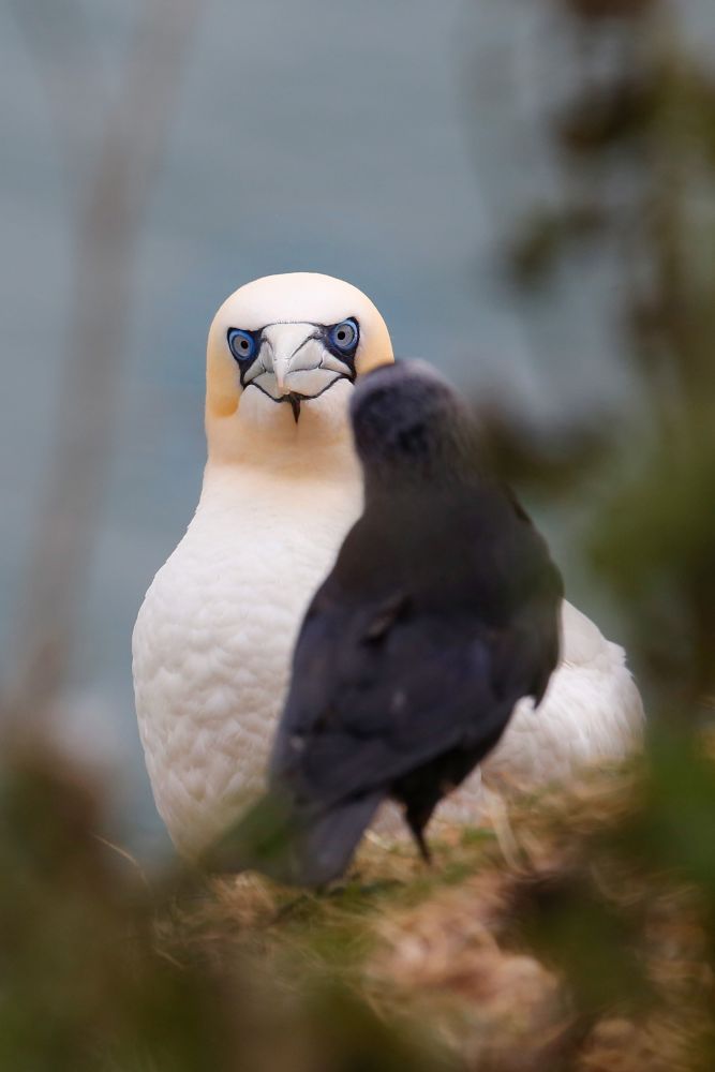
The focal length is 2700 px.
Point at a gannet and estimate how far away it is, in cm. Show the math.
Pixel: (291, 555)
Edge pixels: (222, 307), (441, 813)
Apparent size = √((441 − 222)² + (813 − 307)²) = 551 px
Physical size ≈ 38.0 cm
Depth = focal length × physical size / apparent size = 2700 × 38.0 / 551 = 186.2 cm
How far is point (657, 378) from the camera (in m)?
0.948
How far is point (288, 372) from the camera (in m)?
1.826
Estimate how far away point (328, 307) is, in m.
1.860
